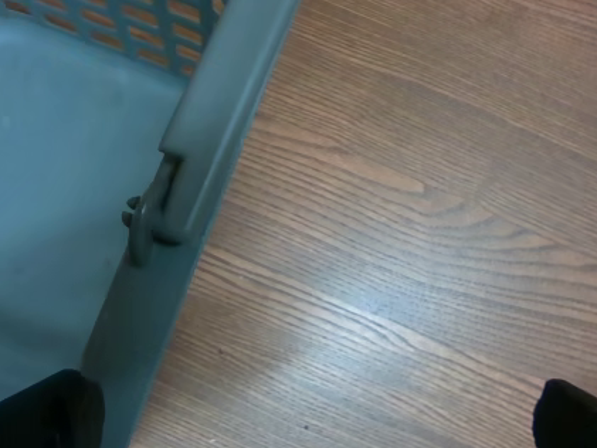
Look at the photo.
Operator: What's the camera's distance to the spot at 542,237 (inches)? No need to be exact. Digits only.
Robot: 16
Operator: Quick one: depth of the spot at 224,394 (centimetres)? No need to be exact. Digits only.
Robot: 36
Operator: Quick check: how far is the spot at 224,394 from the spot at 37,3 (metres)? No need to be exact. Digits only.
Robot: 0.33
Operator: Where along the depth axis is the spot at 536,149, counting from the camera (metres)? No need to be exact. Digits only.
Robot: 0.42
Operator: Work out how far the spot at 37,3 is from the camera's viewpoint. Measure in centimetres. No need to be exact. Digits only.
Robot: 35
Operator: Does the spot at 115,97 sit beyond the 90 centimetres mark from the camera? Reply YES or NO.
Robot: NO
